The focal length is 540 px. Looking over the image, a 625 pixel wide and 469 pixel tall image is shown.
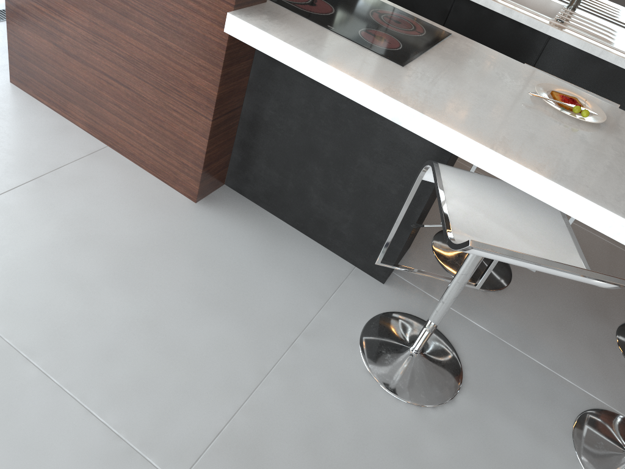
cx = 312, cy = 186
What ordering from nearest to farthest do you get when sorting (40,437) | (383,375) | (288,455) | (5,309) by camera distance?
1. (40,437)
2. (288,455)
3. (5,309)
4. (383,375)

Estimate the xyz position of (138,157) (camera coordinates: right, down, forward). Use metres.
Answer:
(-0.68, -0.11, 2.09)

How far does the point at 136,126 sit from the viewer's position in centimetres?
202

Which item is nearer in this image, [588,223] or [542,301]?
[588,223]

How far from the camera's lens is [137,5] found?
5.81 feet

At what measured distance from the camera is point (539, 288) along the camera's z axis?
221cm

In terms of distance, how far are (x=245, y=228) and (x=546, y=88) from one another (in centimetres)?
115

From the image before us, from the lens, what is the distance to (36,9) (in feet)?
6.65

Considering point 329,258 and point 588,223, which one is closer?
point 588,223

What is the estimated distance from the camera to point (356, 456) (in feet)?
4.70

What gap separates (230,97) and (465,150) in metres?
0.84

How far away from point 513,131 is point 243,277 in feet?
3.17

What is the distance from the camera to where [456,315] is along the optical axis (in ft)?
6.41

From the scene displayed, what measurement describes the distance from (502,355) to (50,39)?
2.02m

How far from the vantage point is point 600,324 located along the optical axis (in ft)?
7.01

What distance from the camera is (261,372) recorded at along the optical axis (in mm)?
1551

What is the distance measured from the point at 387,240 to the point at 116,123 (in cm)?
114

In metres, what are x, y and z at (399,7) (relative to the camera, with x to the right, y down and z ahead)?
(0.34, -0.69, 2.09)

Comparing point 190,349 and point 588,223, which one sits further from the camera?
point 190,349

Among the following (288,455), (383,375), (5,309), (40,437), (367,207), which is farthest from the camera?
(367,207)

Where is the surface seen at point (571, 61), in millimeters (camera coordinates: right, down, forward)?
(1244, -597, 2589)

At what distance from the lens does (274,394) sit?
151 cm

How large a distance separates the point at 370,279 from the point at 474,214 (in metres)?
0.73
